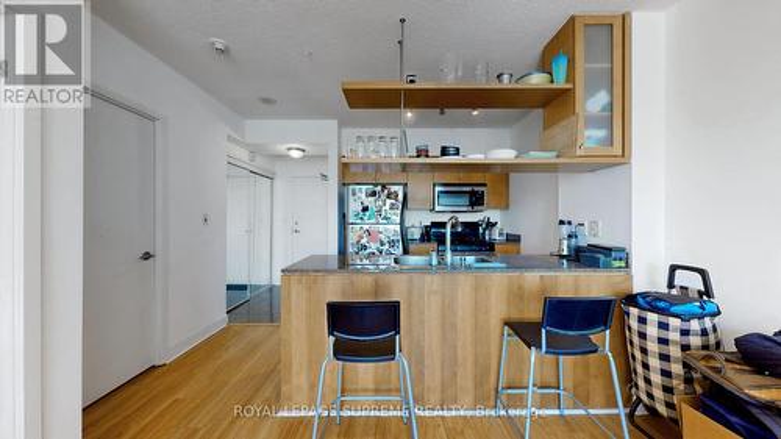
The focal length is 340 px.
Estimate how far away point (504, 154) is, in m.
2.217
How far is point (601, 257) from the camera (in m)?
2.131
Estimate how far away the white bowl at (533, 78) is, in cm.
219.5
